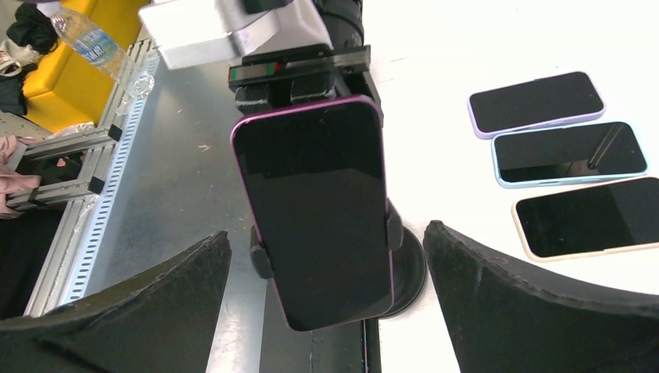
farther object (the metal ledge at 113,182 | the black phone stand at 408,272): The metal ledge
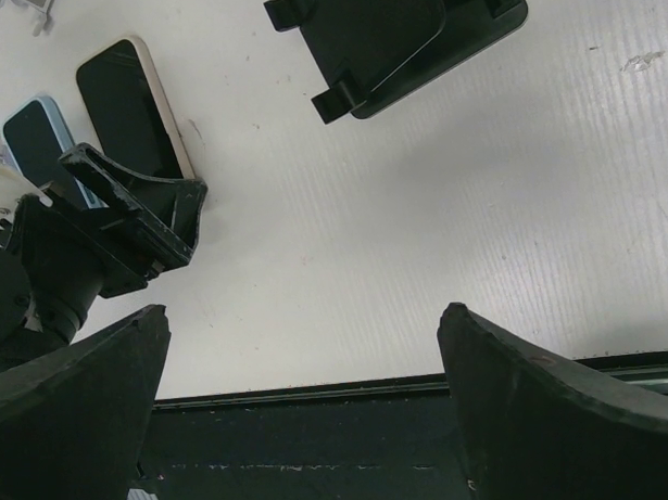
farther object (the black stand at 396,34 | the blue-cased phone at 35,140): The blue-cased phone
